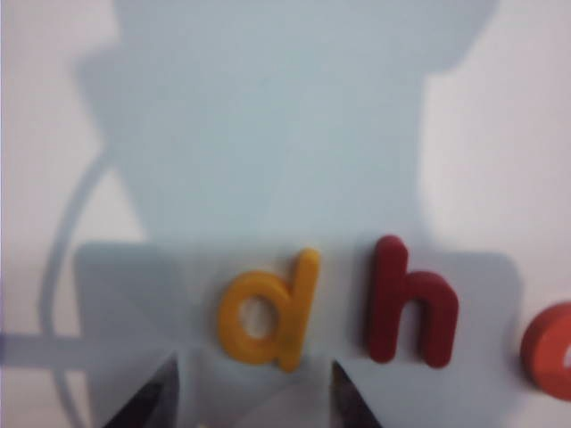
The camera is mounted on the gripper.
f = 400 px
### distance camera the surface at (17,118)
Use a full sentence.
In this image, the depth of the surface at (17,118) is roughly 0.099 meters.

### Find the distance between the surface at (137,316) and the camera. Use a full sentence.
In camera coordinates, the surface at (137,316) has a depth of 0.110 meters.

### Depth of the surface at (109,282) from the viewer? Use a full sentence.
The distance from the camera to the surface at (109,282) is 0.108 meters.

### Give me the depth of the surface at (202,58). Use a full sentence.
Seen from the camera, the surface at (202,58) lies at a depth of 0.094 meters.

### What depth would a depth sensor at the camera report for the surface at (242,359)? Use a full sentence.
From where the picture was taken, the surface at (242,359) is about 0.106 meters away.

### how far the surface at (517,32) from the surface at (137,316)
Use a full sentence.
As the crow flies, the surface at (517,32) to the surface at (137,316) is 0.115 meters.

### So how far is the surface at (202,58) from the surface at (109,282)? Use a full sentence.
Between the surface at (202,58) and the surface at (109,282), the distance is 0.062 meters.

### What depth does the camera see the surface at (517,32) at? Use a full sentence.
The surface at (517,32) is at a depth of 0.089 meters.

